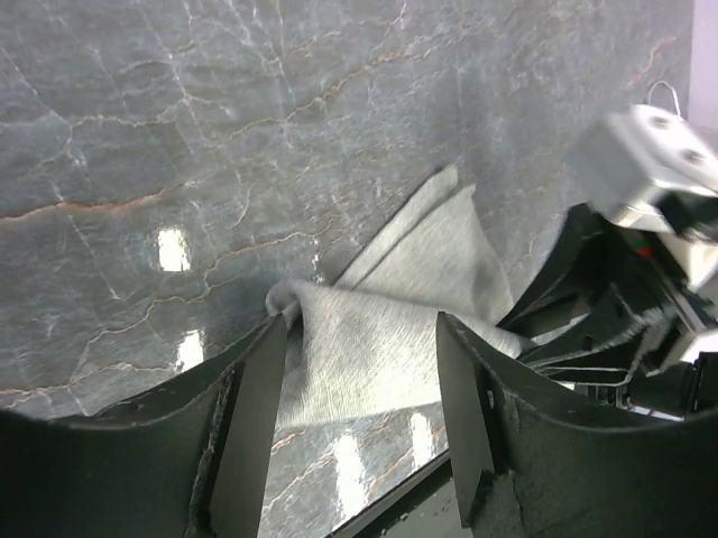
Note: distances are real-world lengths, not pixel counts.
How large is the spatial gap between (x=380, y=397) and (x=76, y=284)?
13.9 centimetres

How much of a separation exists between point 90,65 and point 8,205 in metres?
0.05

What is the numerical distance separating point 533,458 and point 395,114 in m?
0.21

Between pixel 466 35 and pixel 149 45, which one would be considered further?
pixel 466 35

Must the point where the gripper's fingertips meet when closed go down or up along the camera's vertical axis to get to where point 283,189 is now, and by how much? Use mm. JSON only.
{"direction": "up", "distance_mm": 54}

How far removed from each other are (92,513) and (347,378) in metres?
0.15

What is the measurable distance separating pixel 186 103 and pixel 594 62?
38.9cm

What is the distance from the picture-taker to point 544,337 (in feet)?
1.05

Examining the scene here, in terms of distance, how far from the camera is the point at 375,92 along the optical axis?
227 mm

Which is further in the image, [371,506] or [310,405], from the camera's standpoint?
[371,506]

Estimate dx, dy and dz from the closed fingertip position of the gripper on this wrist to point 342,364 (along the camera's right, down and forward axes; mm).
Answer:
(-8, 24, 49)

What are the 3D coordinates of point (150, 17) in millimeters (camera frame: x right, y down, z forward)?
(-76, -90, 154)

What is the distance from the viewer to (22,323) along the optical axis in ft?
0.45

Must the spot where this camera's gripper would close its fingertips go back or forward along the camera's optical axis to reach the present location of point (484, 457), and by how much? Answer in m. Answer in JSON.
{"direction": "back", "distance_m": 0.060}

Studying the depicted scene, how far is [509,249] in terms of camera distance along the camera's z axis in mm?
329

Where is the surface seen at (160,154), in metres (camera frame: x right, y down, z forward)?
(-0.075, -0.043, 0.160)

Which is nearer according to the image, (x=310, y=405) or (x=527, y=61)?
(x=310, y=405)

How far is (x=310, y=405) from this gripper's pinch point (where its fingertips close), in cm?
6.3

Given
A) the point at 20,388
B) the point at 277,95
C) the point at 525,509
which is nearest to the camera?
the point at 525,509

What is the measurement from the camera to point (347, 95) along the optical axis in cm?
21.5

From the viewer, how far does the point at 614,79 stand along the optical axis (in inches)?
17.19

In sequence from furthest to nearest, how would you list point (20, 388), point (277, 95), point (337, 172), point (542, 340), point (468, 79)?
point (542, 340), point (468, 79), point (337, 172), point (277, 95), point (20, 388)

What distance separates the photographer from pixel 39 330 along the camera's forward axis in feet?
0.46

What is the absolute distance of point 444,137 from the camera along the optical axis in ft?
0.88

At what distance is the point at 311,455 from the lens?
219 millimetres

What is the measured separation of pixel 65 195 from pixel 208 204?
48mm

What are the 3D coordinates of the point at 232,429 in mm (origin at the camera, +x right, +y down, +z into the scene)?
(-27, 32, 89)
